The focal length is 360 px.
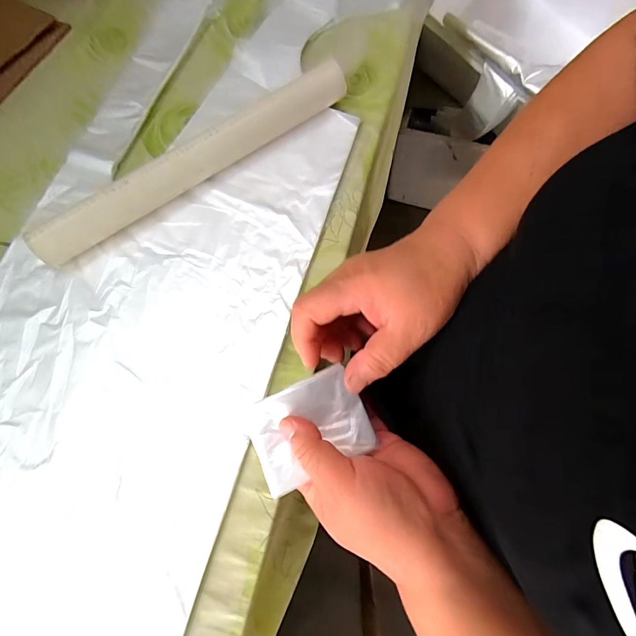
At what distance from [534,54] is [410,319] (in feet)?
3.388

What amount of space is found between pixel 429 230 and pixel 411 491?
0.176m

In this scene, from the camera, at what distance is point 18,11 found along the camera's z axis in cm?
47.6

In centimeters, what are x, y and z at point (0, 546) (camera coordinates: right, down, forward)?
(-24.5, 17.6, 27.6)

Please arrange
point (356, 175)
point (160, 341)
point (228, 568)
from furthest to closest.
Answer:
point (356, 175)
point (160, 341)
point (228, 568)

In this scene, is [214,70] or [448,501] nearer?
[448,501]

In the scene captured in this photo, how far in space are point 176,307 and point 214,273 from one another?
0.049 m

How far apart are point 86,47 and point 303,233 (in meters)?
0.408

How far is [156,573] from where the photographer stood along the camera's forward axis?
0.275 m

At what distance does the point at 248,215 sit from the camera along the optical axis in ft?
1.209

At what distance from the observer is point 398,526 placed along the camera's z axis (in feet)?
0.673

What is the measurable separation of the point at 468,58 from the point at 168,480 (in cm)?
91.6

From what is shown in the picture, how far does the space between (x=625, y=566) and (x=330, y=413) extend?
0.570ft

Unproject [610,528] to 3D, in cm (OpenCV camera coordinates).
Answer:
(10.2, 7.3, 12.4)

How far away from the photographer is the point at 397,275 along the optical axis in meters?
0.232

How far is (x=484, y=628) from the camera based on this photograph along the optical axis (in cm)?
19.2

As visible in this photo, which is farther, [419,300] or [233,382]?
[233,382]

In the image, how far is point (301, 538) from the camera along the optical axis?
35.3 cm

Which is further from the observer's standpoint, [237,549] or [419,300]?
[237,549]

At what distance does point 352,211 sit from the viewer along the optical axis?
1.211ft

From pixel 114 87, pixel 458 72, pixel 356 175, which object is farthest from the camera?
pixel 458 72

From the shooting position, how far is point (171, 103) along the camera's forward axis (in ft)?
1.384

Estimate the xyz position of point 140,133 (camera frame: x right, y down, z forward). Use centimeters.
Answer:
(-20.7, -21.5, 41.7)
